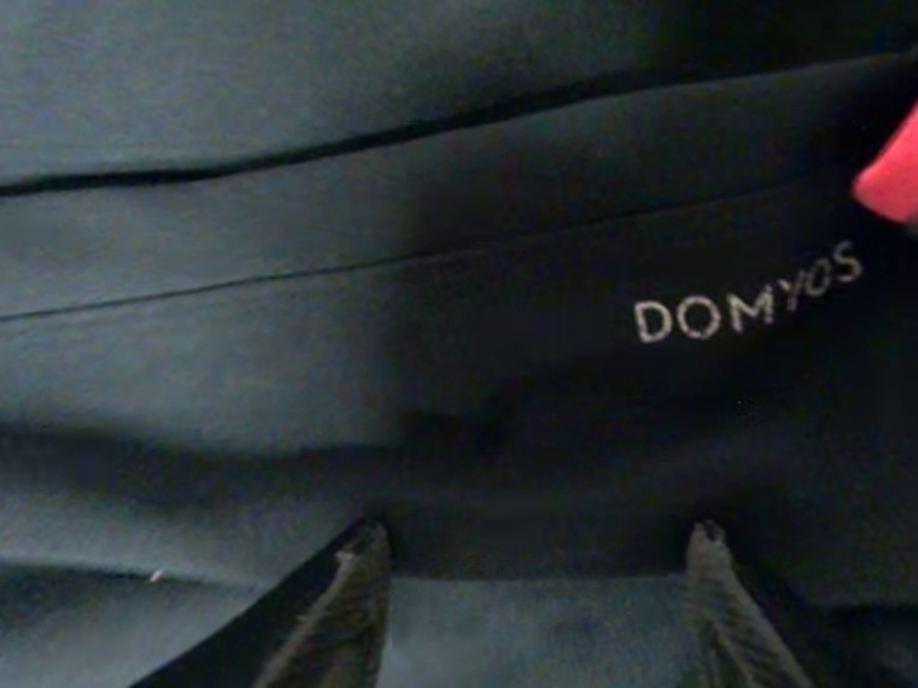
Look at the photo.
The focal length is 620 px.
side offset from the fingertips to the black fabric near (414, 247) (inches; use signs: + is right)	-0.8
wrist cam up-down from the tool axis to the black fabric near (414, 247) (inches; use signs: + is down)	-1.7
fingertip plane to the black fabric near (414, 247) (inches)	0.9
